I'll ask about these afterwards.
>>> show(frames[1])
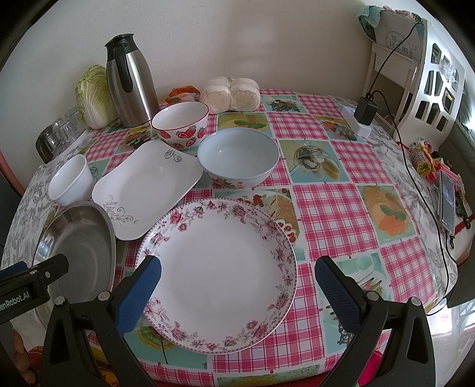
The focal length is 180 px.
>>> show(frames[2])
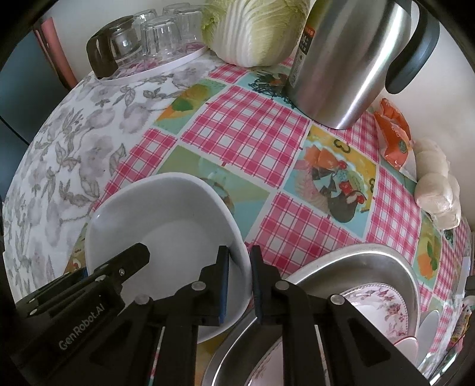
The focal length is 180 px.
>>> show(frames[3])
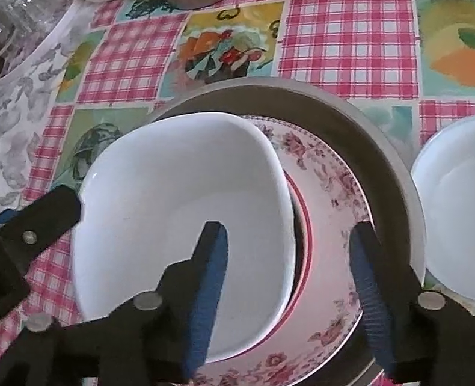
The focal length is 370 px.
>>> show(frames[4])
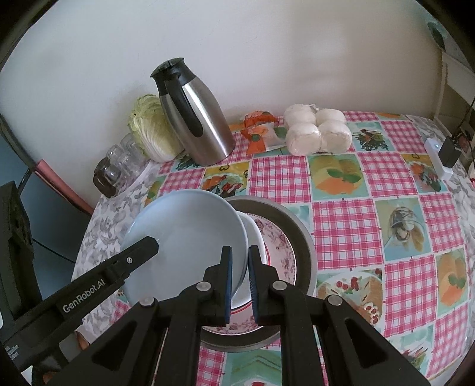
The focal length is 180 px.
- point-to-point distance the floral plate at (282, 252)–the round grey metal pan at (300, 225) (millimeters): 45
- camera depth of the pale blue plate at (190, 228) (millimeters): 159
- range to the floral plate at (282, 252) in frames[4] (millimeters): 245
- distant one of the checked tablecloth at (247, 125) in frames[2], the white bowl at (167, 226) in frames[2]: checked tablecloth
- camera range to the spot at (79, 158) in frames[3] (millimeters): 376
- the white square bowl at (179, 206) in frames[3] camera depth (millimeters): 199
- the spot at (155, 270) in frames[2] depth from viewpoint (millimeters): 146
